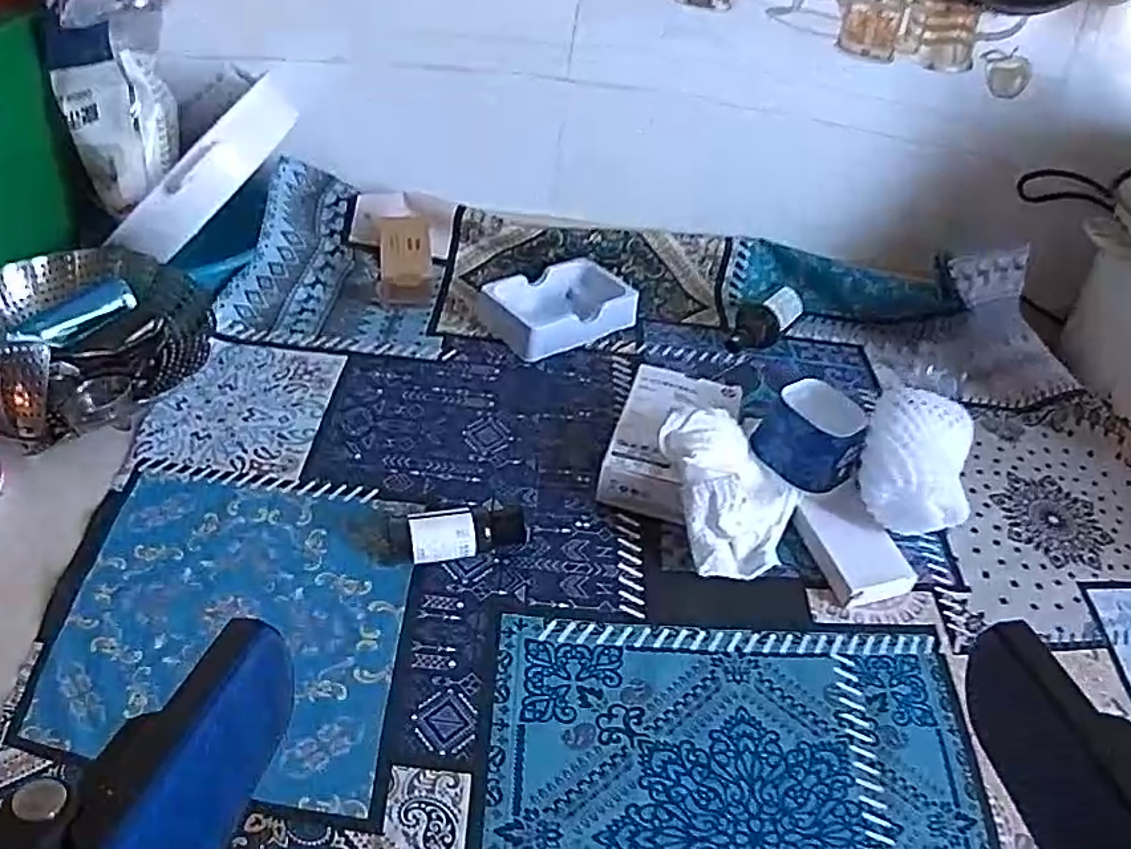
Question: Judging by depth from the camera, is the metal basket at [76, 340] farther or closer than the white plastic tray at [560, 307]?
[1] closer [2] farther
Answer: [1] closer

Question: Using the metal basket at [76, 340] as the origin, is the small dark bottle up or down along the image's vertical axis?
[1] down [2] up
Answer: [1] down

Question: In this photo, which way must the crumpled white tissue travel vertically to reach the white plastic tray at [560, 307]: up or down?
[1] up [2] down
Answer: [1] up

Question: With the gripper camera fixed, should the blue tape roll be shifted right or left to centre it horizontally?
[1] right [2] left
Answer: [2] left

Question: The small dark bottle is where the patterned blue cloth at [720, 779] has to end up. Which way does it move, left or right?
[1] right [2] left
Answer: [2] left

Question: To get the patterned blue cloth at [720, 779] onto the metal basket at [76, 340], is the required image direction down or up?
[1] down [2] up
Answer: [2] up

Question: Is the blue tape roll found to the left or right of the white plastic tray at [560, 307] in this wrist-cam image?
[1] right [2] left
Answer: [1] right

